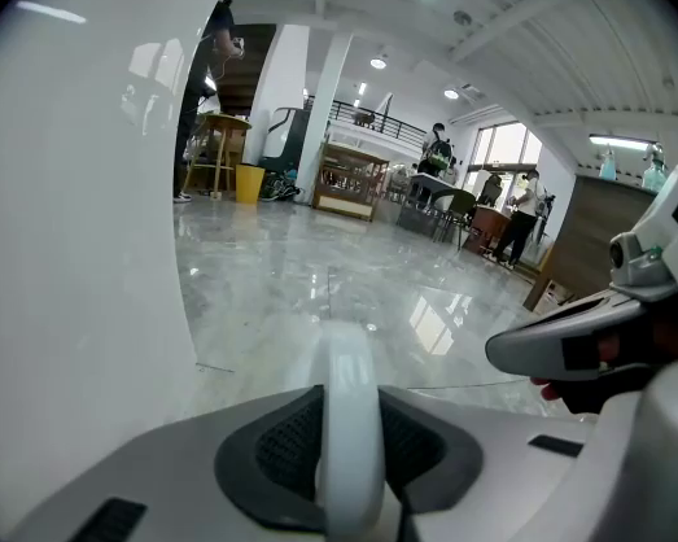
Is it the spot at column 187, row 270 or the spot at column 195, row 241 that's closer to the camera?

spot at column 187, row 270

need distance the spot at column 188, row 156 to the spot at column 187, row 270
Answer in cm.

280.3

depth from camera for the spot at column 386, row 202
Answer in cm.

272.5

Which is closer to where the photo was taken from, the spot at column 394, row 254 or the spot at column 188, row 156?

spot at column 394, row 254

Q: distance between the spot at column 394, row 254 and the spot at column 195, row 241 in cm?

80.7

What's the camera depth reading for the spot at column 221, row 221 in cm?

79.1

